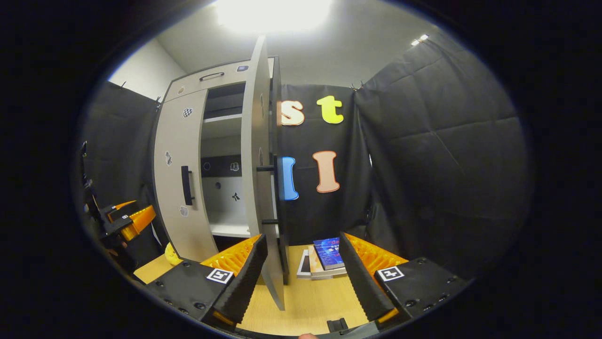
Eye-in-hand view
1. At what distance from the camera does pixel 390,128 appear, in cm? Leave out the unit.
74.8
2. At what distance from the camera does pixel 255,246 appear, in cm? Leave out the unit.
11.3
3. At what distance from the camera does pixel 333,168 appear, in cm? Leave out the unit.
106.4
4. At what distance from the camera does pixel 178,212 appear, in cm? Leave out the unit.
45.1
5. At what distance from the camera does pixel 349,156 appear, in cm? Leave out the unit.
105.7
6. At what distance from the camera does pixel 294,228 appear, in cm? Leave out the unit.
104.0
